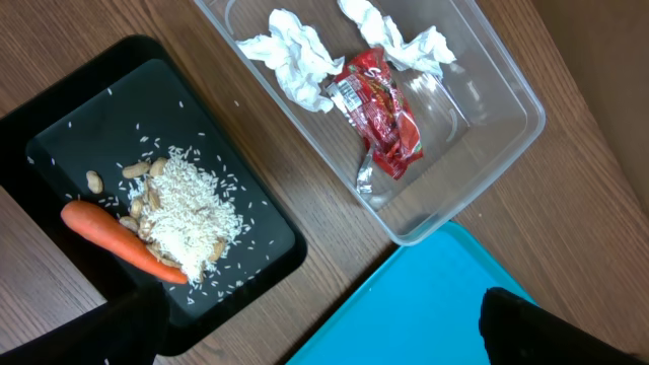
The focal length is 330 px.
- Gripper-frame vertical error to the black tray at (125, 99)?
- Offset is 3 mm up.
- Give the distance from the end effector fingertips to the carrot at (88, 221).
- Looks like 309 mm.
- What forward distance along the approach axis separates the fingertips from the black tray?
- 262 mm along the approach axis.
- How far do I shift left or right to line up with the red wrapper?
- Looks like 42 mm to the right.
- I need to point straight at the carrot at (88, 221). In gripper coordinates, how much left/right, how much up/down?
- You'd move 225 mm to the left and 96 mm down.
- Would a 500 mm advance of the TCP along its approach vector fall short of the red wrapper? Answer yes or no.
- No.
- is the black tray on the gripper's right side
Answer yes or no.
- No.
